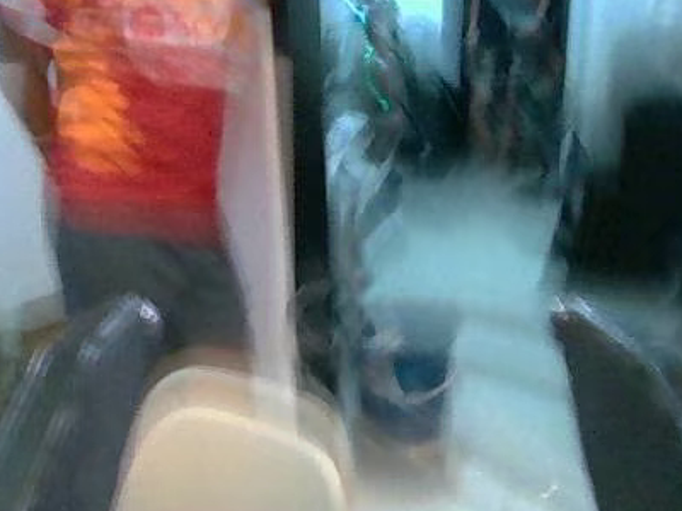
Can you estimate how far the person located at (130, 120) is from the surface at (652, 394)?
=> 1045 mm
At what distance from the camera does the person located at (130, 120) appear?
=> 1040 mm
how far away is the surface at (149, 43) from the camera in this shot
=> 1061 mm
